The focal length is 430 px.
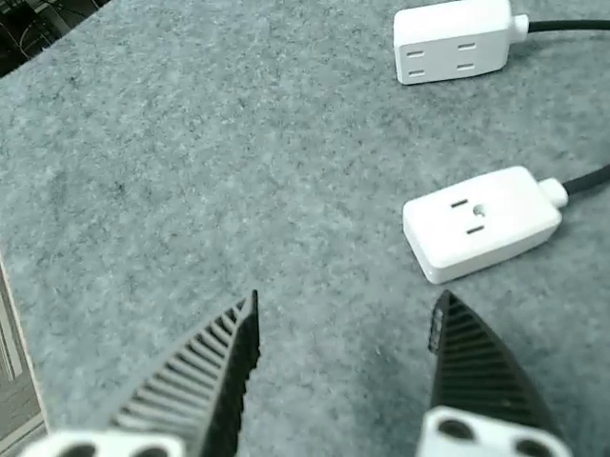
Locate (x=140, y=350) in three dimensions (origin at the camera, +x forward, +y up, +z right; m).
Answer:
(0.192, -0.054, -0.072)

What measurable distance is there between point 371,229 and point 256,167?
0.229ft

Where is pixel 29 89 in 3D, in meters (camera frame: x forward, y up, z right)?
(0.302, 0.098, -0.193)

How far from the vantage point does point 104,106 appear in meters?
0.27

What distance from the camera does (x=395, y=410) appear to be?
0.15 m

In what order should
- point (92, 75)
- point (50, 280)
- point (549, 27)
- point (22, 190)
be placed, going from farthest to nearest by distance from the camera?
point (92, 75)
point (22, 190)
point (50, 280)
point (549, 27)

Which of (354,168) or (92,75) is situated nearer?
(354,168)

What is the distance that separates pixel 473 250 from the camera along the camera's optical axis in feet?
0.50

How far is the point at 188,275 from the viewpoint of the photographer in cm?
20.2

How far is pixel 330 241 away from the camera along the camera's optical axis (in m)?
0.19

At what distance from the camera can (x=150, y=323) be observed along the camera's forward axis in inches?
7.75

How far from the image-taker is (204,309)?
19.2cm

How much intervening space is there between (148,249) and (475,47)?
0.18m

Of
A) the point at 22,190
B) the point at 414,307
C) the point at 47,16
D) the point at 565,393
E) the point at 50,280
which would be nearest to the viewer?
the point at 565,393

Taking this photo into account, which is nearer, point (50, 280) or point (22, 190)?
point (50, 280)

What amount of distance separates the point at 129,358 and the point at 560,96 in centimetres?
22.3

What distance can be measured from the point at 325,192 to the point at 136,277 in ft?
0.33

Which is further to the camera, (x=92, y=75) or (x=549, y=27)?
(x=92, y=75)

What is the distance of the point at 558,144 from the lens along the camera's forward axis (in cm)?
18.1

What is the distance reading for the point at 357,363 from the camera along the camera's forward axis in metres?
0.17

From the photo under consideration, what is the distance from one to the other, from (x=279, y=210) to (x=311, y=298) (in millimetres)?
47

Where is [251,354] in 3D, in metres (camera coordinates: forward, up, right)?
(0.112, -0.033, -0.014)

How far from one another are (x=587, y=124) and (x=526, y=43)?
0.175 feet
